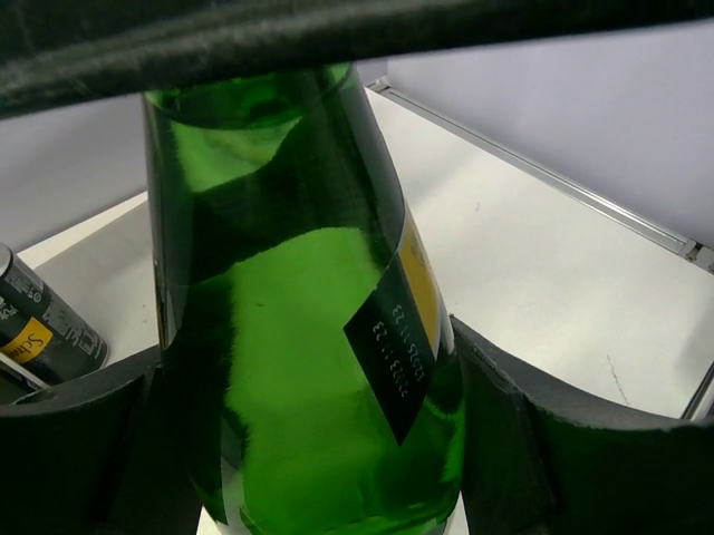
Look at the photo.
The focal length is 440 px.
What's the camera depth reading for point (445, 119)? Use cm. Roughly is fine. Tell me briefly.
Answer: Seen from the camera, point (445, 119) lies at a depth of 81 centimeters.
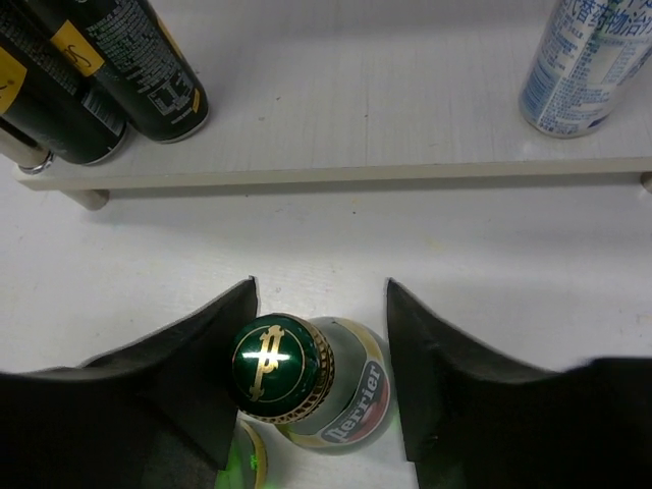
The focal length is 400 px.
What's the camera depth reading for point (484, 261)? Use cm. Roughly is fine. Tell me briefly.
Answer: Seen from the camera, point (484, 261) lies at a depth of 29 centimeters.
